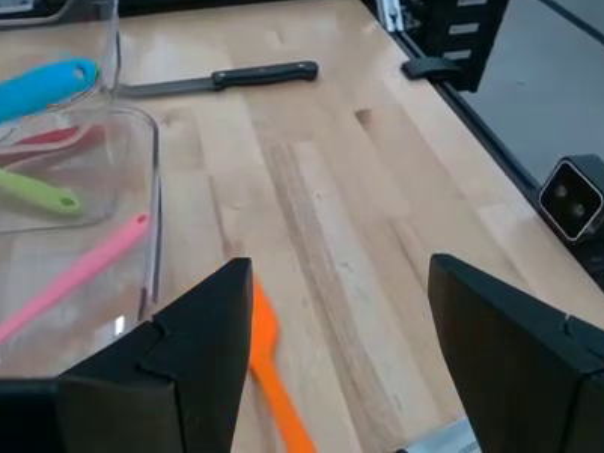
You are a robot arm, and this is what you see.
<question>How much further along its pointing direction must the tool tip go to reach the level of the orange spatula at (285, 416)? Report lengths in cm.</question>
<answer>Still 10.6 cm.</answer>
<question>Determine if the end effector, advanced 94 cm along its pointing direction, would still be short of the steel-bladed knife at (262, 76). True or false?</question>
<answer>False.</answer>
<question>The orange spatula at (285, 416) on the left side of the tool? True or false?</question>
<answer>True.</answer>
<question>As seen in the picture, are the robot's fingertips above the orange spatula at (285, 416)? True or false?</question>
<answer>True.</answer>
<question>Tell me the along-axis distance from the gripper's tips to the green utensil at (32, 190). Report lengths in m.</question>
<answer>Around 0.241 m forward.</answer>
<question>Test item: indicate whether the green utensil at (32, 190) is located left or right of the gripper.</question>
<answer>Left.</answer>
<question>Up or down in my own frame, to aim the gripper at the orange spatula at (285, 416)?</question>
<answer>It's down in the gripper's frame.</answer>
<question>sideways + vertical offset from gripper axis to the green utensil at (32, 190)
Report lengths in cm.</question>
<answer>Move the gripper 20.3 cm left and 7.0 cm down.</answer>
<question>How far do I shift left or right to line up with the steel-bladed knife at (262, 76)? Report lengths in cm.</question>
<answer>It comes to 4.0 cm left.</answer>
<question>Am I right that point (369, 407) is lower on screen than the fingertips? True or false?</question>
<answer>True.</answer>
